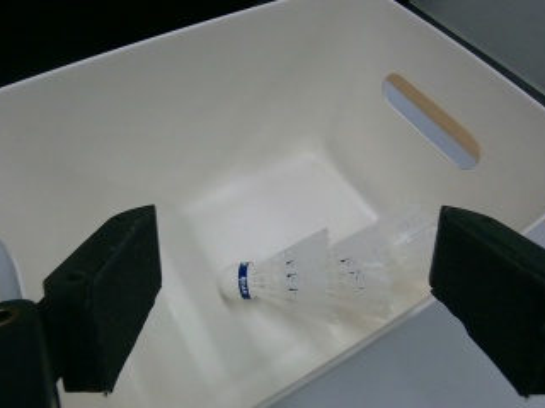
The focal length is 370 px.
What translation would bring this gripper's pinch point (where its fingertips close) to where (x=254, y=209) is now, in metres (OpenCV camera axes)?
(-0.021, -0.001, 0.195)

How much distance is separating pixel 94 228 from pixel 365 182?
217 millimetres

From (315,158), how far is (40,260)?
0.228m

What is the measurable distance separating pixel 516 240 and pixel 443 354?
0.701 feet

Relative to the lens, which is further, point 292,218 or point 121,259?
point 292,218

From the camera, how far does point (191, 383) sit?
235mm

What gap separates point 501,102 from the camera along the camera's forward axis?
19.3cm

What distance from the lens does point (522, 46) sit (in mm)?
1222

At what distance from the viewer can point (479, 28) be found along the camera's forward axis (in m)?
1.303

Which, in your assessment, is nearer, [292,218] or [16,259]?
[16,259]

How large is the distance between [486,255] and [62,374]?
86 millimetres

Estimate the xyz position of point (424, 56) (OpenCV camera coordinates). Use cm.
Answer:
(9.0, -8.7, 22.1)

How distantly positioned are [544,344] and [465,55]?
0.178m

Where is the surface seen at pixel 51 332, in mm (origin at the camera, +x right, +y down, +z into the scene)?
(-38, 22, 63)

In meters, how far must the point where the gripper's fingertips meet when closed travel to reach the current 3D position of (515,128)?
0.149

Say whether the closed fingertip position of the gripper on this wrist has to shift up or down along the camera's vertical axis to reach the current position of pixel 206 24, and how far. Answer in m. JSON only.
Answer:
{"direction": "up", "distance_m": 0.106}

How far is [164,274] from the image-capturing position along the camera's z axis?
0.896 ft

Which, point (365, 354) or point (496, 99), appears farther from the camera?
point (365, 354)

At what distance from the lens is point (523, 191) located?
194 mm

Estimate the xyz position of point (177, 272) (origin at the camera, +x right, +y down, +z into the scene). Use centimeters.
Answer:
(-7.1, 5.1, 27.4)

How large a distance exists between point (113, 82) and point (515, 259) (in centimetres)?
20.1

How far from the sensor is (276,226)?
300mm

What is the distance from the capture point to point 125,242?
7.6 centimetres

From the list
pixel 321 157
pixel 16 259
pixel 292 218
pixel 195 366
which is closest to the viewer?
pixel 16 259

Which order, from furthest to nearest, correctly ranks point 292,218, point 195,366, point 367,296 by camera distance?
1. point 292,218
2. point 367,296
3. point 195,366

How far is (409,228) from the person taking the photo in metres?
0.263

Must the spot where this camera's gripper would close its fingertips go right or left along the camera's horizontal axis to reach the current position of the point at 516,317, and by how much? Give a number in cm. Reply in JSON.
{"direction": "right", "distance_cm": 4.1}
